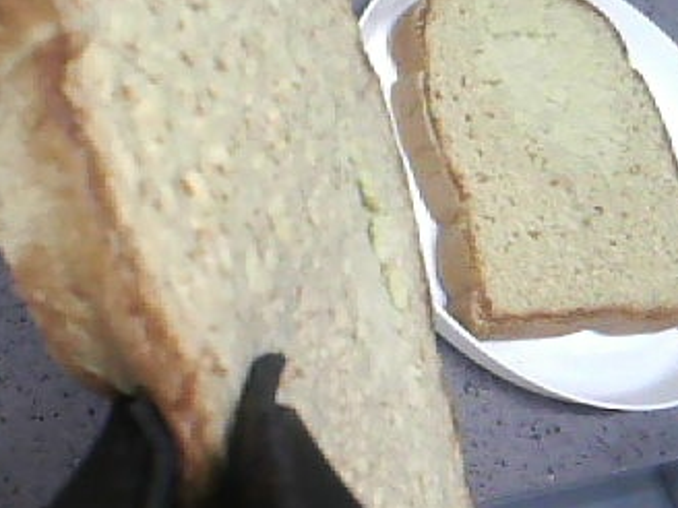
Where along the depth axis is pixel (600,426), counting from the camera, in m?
Approximately 0.361 metres.
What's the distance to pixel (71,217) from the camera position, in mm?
It's roughly 103 millimetres from the lens.
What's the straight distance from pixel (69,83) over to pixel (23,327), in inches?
~7.5 inches
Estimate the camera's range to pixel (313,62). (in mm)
I'd estimate 156 millimetres.
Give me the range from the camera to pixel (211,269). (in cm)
11.6 centimetres.
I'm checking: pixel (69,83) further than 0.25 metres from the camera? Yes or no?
No.
